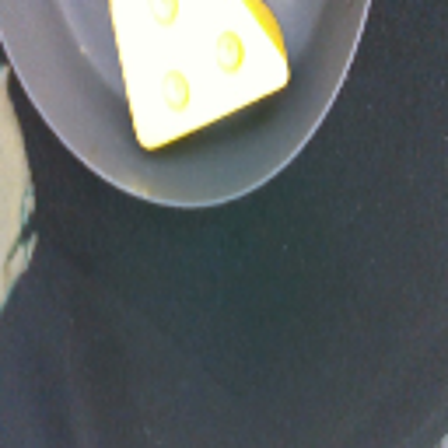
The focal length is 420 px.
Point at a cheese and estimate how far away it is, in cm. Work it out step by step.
Pixel: (194, 71)
Edge pixels: (123, 77), (281, 45)
Apparent span = sqrt((281 - 123)^2 + (77 - 45)^2) = 161 px
Real span: about 5.3 cm
Depth = focal length * real span / apparent span = 420 * 5.3 / 161 = 13.8 cm
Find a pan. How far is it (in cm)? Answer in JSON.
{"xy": [218, 166], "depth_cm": 15.3}
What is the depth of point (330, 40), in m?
0.145
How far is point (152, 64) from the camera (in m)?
0.141
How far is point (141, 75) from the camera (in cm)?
14.2
